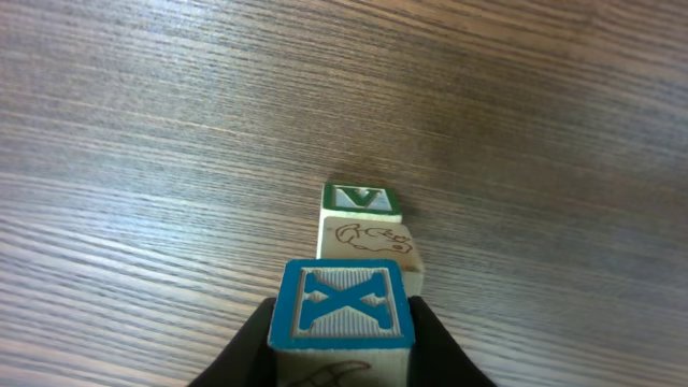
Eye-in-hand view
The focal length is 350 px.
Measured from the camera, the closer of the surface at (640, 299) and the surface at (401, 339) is the surface at (401, 339).
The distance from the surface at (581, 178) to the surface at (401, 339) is 13.3 centimeters.
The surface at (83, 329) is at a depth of 18.2 centimeters.
